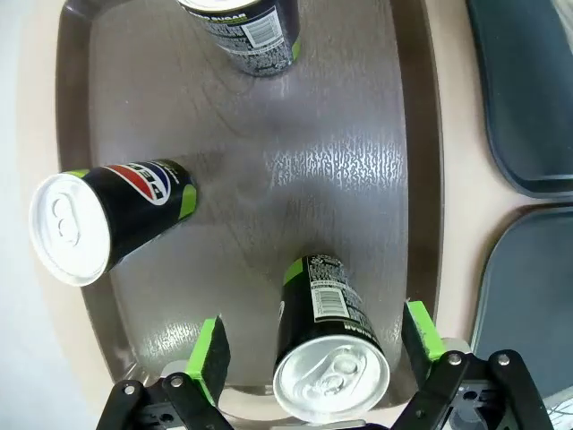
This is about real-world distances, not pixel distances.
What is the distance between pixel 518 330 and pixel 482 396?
0.252m

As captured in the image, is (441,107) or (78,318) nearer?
(441,107)

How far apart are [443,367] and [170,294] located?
23.0 centimetres

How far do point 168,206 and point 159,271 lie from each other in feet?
0.311

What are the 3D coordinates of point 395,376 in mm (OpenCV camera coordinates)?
(99, 142, 259)

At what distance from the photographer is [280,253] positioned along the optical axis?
24.3 cm

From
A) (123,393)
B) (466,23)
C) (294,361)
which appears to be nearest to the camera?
(123,393)

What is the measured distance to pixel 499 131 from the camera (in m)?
0.212

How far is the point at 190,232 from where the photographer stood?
0.244 m

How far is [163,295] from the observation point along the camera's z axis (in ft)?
0.847

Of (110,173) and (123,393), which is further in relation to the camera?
(110,173)

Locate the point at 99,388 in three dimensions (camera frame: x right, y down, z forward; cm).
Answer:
(-21.8, 19.7, 29.9)

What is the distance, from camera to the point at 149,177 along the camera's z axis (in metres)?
0.170

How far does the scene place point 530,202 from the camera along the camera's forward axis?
224 mm

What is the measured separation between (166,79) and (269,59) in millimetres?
93

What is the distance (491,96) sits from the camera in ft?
0.678

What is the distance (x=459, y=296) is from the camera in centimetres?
24.5
